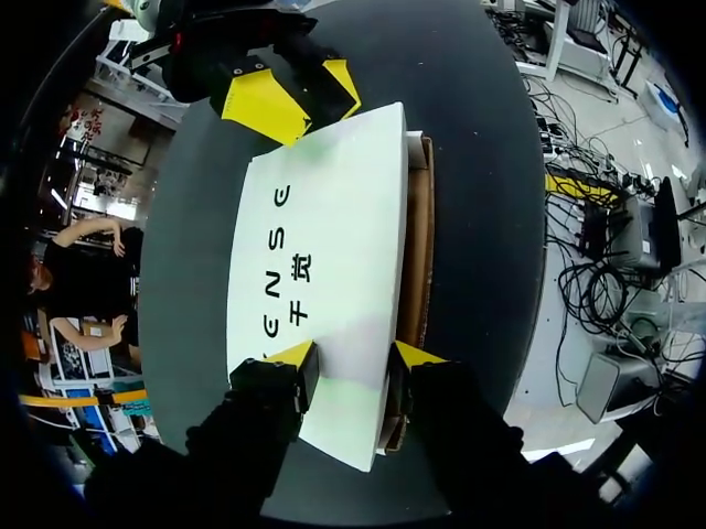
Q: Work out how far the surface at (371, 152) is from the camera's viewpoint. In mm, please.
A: 97 millimeters.
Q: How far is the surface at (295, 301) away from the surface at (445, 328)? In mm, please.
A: 94 millimeters.
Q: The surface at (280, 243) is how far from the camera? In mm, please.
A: 121 millimeters.
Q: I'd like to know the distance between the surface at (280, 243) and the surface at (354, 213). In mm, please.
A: 47 millimeters.
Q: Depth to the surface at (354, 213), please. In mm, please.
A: 99 millimeters.
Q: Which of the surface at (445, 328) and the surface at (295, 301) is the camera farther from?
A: The surface at (445, 328).
